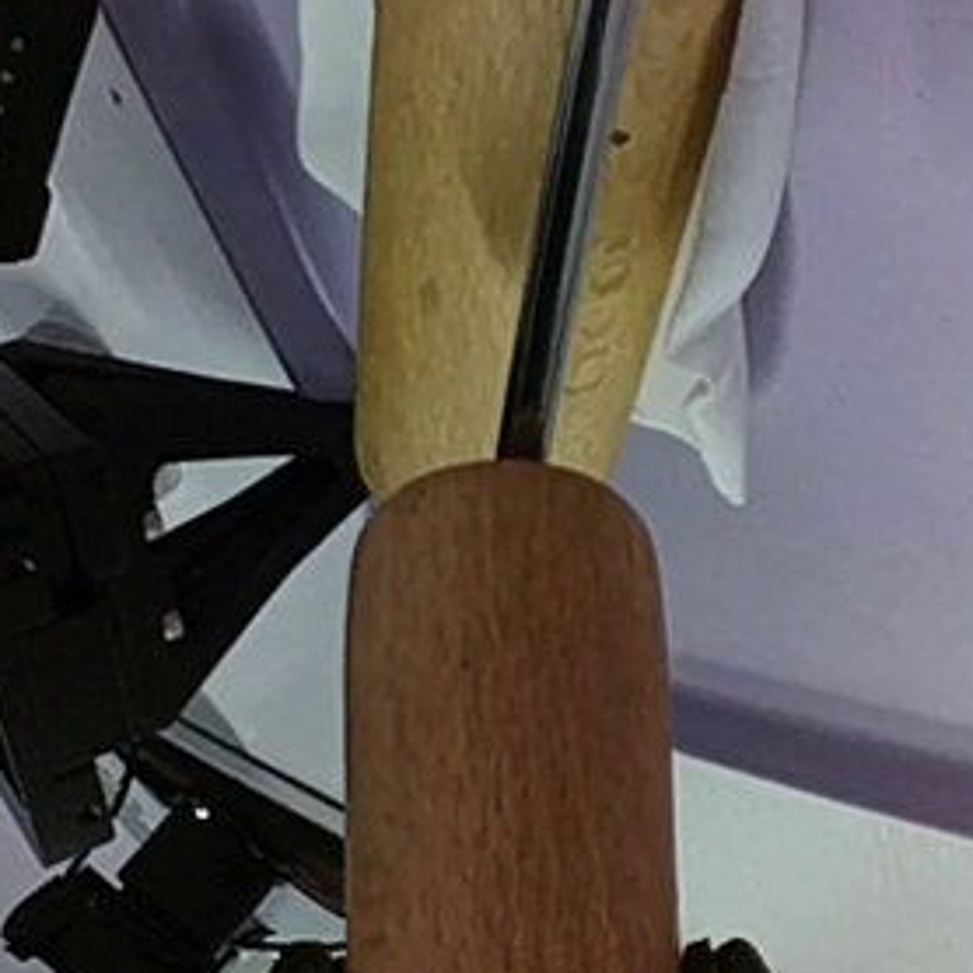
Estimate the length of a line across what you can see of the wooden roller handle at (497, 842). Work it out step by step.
True span ≈ 2.4 cm
Endpoints: (347, 849), (672, 836)
Span in the image = √((672 − 347)² + (849 − 836)²) = 325 px
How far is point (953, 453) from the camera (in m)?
0.146
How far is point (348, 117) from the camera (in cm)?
16.6
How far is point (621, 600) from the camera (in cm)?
9.4
